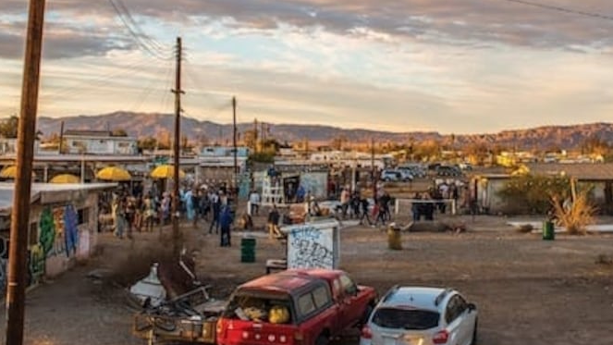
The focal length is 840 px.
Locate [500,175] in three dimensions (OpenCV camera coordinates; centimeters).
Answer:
(1411, 25, 6011)

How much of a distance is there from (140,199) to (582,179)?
27.8m

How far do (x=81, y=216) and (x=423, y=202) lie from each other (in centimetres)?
2220

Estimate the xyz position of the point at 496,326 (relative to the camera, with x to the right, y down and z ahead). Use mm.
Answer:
(3971, 3228, 17388)

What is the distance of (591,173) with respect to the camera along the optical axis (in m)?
53.8

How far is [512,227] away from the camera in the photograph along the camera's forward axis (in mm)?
43449

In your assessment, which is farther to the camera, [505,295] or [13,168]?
[13,168]

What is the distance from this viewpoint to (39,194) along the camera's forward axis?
23317 millimetres

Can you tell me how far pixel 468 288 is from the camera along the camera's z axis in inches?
896

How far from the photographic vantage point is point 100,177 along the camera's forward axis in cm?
4336

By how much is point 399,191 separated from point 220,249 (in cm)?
4010

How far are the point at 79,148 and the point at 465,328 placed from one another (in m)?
62.0

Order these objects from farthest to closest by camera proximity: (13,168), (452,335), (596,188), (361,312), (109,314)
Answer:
(596,188) → (13,168) → (109,314) → (361,312) → (452,335)

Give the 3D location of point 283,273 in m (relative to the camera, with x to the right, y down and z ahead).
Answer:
(-0.40, 1.82, 15.48)

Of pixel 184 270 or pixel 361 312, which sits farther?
pixel 184 270

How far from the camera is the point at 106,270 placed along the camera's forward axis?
84.4ft

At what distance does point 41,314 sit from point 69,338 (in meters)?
2.97

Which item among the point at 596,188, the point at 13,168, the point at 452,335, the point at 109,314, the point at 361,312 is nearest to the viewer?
the point at 452,335

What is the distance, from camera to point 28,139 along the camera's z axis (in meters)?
12.9

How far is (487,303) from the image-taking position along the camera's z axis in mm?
20267

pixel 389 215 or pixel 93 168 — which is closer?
pixel 389 215

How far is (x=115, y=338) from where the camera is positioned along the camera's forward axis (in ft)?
55.4

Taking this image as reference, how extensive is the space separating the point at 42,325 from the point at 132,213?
22122 mm
